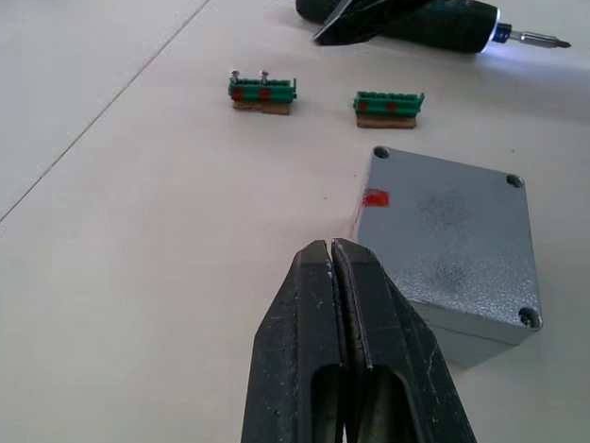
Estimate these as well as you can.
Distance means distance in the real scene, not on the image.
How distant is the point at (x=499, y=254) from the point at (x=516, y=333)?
2.8 cm
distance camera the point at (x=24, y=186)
20.8 cm
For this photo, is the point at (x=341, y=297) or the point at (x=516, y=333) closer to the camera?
The point at (x=341, y=297)
